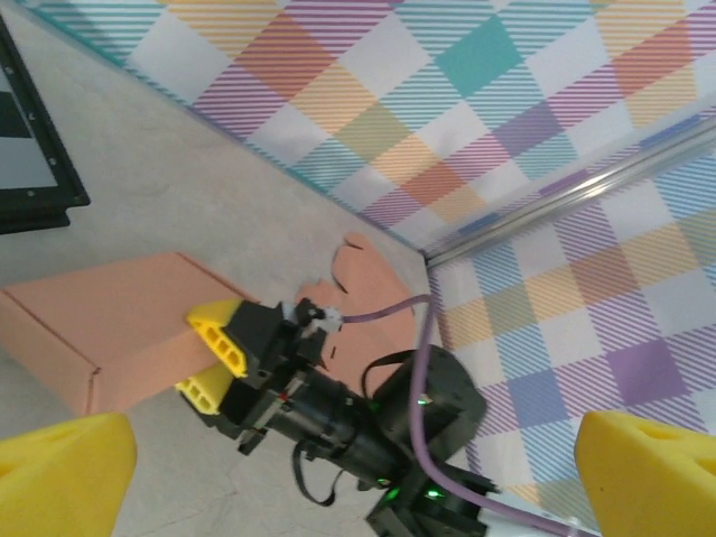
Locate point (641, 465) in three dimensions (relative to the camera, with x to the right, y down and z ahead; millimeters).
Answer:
(48, 33, 74)

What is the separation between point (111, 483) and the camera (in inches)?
3.34

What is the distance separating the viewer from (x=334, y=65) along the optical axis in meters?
0.546

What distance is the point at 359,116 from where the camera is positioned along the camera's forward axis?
62.2 centimetres

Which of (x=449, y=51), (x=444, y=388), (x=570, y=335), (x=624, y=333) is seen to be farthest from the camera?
(x=570, y=335)

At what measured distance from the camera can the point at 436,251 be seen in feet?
3.193

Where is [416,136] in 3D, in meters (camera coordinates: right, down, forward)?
(0.089, -0.201, 0.671)

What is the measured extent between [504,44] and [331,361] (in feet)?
1.485

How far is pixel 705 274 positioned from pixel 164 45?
32.63 inches

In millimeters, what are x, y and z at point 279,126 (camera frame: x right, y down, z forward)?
(-110, -200, 617)

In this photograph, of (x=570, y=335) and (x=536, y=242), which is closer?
(x=570, y=335)

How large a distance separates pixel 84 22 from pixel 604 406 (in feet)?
2.898

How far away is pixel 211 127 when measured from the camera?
57.2cm

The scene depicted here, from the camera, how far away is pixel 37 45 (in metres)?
0.411

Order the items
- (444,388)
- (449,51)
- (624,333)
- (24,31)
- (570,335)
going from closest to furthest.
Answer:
(444,388) < (24,31) < (449,51) < (624,333) < (570,335)

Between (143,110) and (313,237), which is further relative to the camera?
(313,237)

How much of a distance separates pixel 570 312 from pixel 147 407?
0.710 metres

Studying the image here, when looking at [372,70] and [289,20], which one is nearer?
[289,20]

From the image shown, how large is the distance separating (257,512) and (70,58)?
480 mm

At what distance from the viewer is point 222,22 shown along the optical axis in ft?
1.578

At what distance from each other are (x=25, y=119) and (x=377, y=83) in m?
0.396

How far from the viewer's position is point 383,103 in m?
0.610

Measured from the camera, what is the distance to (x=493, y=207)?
2.869ft
